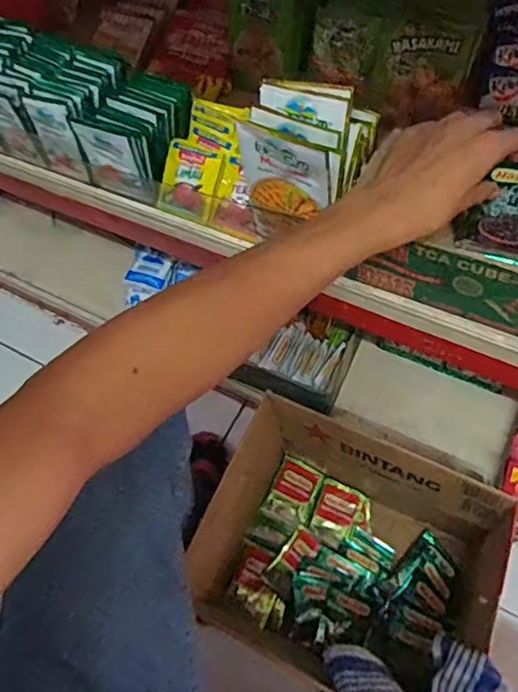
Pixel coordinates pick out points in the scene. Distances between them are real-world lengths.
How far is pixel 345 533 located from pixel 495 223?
1.860 ft

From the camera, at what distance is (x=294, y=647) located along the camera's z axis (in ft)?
2.737

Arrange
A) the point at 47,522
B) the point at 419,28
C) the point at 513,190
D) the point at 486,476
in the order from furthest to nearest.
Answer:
1. the point at 486,476
2. the point at 419,28
3. the point at 513,190
4. the point at 47,522

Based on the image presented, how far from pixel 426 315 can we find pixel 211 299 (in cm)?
23.2

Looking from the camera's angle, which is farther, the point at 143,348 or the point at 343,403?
the point at 343,403

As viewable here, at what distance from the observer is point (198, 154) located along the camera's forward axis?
22.33 inches

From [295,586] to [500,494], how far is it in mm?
349

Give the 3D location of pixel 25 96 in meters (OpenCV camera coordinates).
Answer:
(-0.243, -0.264, 0.578)

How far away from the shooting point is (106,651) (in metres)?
0.463

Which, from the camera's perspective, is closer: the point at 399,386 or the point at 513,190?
the point at 513,190

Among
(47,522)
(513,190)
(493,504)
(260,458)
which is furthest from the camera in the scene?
(260,458)

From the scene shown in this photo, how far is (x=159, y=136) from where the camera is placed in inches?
22.52

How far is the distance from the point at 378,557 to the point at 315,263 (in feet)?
2.071

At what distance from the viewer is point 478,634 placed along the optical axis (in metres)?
0.595

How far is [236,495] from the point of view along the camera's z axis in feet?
2.321

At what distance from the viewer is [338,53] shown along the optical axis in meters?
0.617

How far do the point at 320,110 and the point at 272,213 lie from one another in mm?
106

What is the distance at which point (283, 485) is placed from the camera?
906mm

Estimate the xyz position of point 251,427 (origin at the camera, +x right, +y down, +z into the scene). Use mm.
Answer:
(-6, 94, 710)

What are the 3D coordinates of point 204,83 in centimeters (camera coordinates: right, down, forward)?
(-6.9, -33.6, 68.5)

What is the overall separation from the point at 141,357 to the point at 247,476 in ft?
1.356

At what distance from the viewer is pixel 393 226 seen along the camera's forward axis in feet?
1.261

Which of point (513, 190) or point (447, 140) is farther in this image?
point (513, 190)
